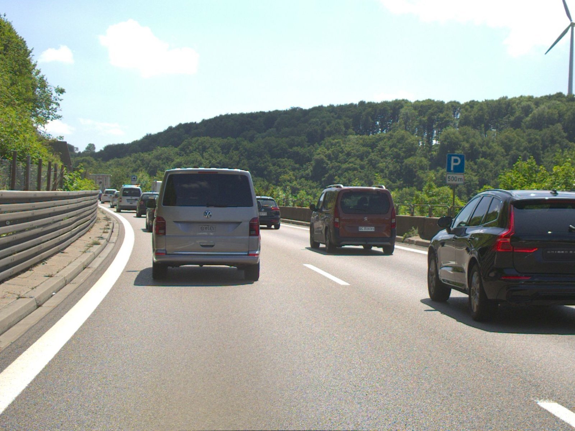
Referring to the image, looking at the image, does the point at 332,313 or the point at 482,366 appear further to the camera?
the point at 332,313

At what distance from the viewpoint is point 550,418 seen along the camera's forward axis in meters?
8.55

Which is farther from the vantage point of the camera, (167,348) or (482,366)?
(167,348)

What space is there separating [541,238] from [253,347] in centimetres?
370

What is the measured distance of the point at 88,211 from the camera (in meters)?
32.7

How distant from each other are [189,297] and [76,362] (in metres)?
6.98

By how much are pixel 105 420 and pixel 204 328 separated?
5599 mm

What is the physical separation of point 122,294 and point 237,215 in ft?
9.12

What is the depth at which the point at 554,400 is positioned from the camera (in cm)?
944

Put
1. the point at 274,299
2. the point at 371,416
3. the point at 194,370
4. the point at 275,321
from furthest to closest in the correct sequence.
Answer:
the point at 274,299
the point at 275,321
the point at 194,370
the point at 371,416

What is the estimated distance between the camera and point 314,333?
44.5 ft

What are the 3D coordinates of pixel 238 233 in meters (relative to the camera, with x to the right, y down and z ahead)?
(-0.80, 0.30, 20.22)

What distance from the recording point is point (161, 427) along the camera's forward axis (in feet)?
26.1

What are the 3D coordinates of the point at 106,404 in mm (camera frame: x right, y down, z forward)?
(-1305, 1357, 8857)

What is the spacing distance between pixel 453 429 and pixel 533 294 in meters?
6.02

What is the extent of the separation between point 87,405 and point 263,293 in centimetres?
1007

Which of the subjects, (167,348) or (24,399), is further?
(167,348)

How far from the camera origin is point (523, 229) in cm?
1381

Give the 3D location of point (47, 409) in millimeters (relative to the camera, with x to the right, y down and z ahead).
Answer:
(-1684, 1351, 8630)

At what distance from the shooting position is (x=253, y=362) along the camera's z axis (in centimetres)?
1113

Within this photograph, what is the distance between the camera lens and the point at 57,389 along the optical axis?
950cm

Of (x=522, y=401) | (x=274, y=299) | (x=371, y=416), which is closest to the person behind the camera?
(x=371, y=416)

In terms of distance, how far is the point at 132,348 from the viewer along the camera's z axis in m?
11.9
